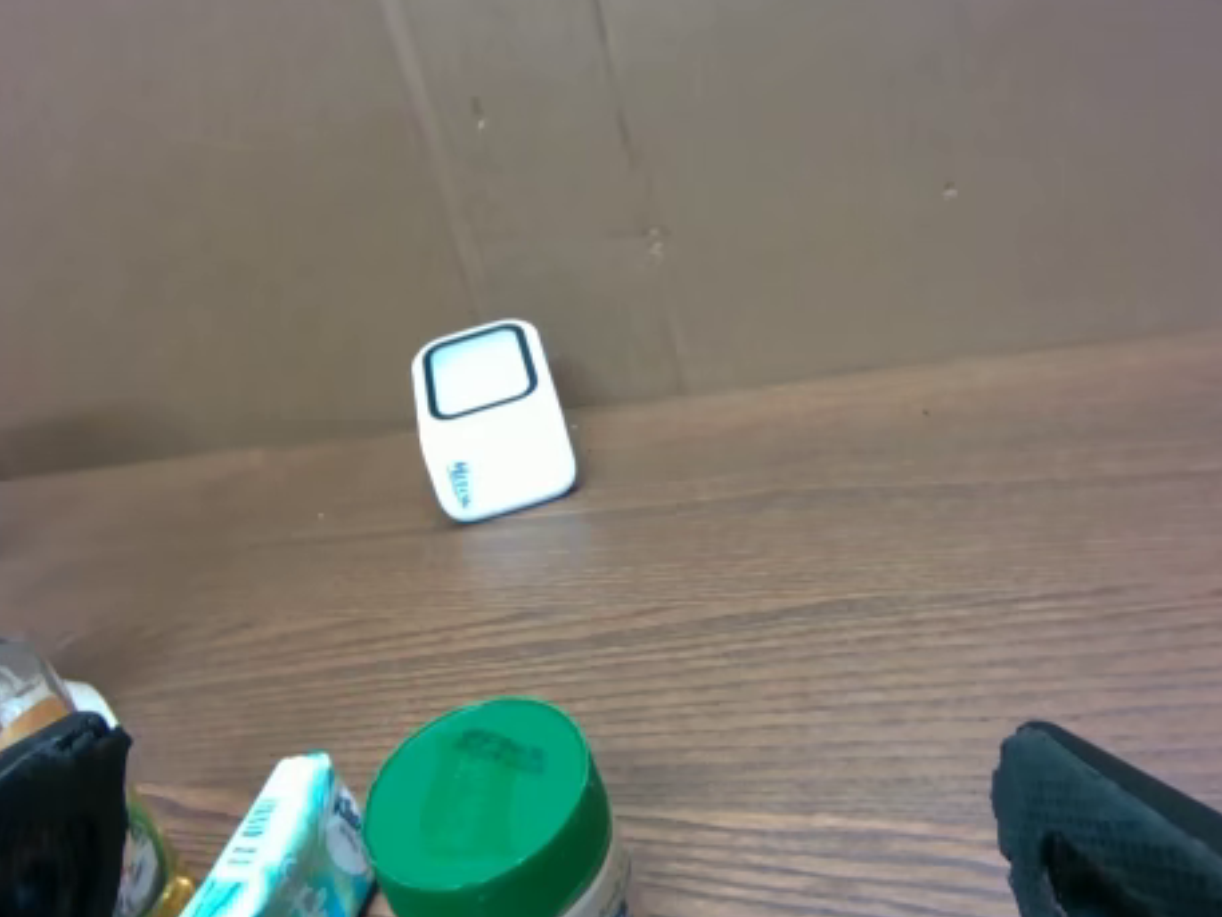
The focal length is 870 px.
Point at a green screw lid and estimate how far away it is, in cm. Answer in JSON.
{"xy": [487, 808], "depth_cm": 22.9}
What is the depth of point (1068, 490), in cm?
42.9
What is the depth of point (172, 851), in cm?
33.5
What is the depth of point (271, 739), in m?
0.410
